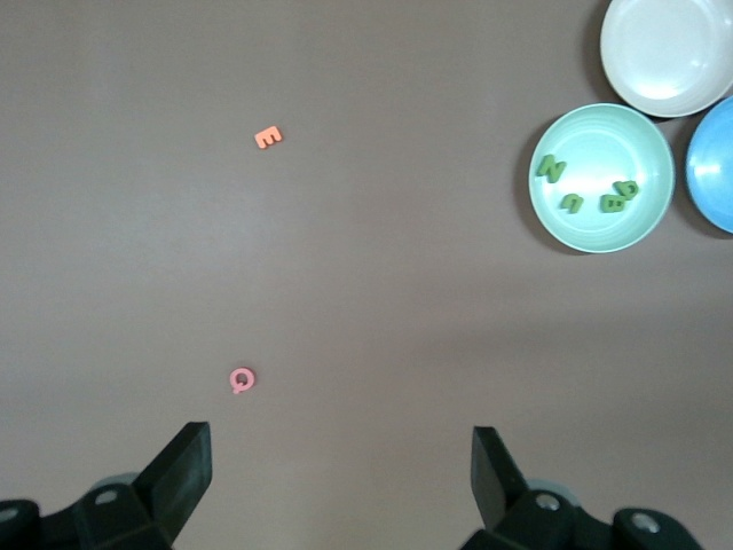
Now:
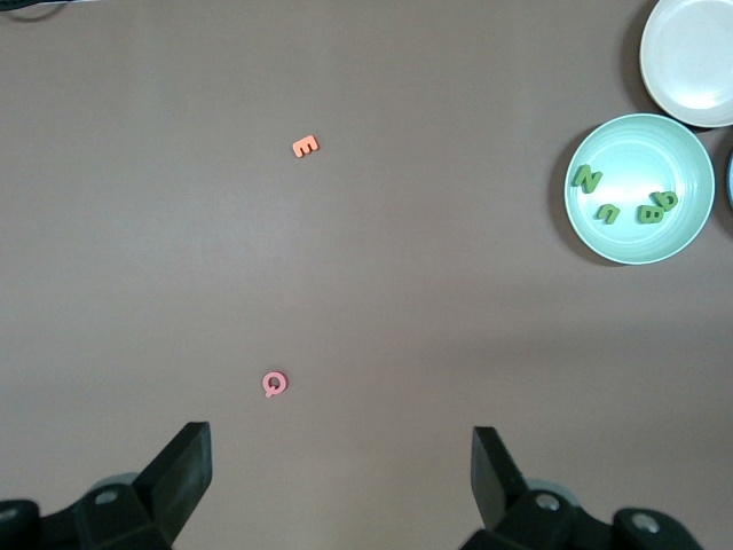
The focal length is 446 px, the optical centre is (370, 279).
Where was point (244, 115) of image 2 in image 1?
[205, 105]
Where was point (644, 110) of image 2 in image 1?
[605, 100]
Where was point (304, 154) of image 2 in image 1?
[267, 145]
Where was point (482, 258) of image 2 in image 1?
[450, 249]
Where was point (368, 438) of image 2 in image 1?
[338, 432]
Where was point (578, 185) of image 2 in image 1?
[543, 174]
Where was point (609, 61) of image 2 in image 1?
[571, 51]
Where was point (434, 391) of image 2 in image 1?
[404, 383]
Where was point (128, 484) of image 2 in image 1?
on the gripper
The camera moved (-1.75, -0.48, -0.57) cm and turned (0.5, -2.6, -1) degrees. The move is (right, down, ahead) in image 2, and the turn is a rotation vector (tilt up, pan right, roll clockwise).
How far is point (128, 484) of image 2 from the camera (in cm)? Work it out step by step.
In image 1: it moves with the camera, so can't triangulate
Estimated depth ≈ 11.2 cm
